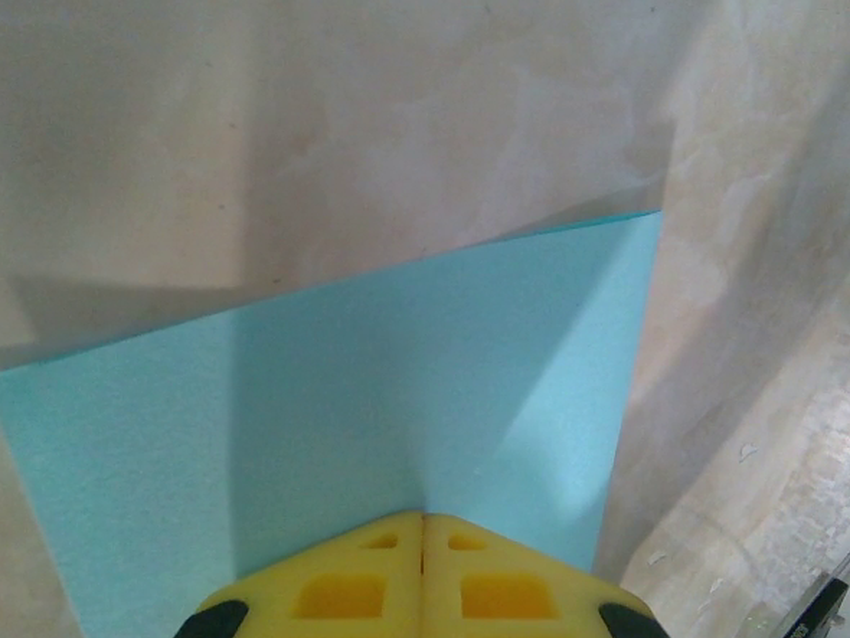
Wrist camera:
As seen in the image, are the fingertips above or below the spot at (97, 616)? above
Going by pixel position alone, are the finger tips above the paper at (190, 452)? no
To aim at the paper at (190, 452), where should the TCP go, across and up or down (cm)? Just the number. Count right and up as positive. -2.6, +3.2
